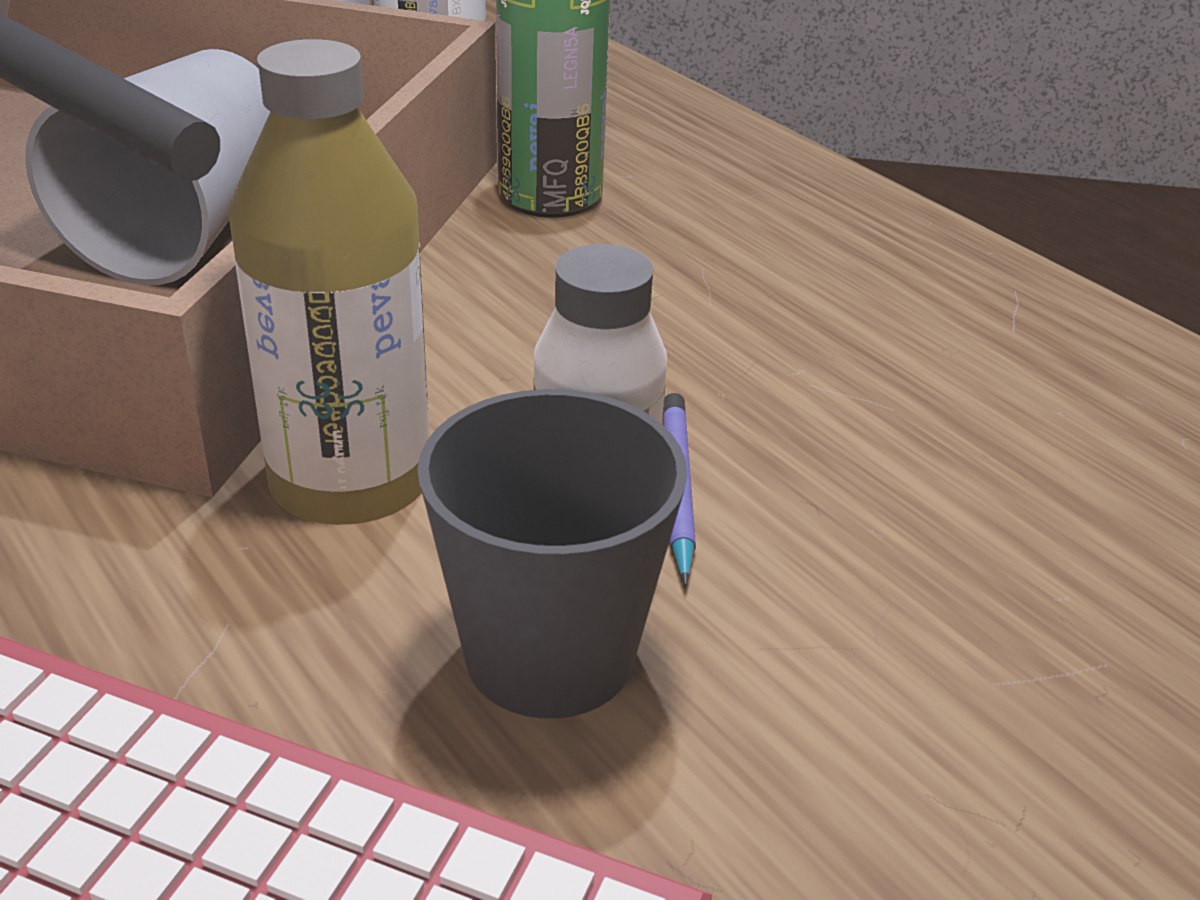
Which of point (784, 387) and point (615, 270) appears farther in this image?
point (784, 387)

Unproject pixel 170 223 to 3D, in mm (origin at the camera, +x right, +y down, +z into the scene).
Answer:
(-198, -105, 610)

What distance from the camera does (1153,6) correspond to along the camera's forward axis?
8.807 feet

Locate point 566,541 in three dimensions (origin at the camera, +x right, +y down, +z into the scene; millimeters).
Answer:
(-11, 29, 421)

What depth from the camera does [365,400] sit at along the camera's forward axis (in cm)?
43.3

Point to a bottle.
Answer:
(330,294)

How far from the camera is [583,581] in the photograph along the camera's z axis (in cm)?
34.9

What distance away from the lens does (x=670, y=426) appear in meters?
0.502

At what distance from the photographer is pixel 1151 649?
426mm

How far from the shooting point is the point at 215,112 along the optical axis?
56.8 centimetres

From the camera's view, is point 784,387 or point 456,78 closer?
point 784,387

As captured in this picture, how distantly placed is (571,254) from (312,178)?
81 mm

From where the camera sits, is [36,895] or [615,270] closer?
[36,895]

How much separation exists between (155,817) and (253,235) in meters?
0.171

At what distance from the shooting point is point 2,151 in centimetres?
68.5

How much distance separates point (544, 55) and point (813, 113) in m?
2.431

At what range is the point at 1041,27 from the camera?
273.9 cm

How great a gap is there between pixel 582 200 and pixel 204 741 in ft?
1.203
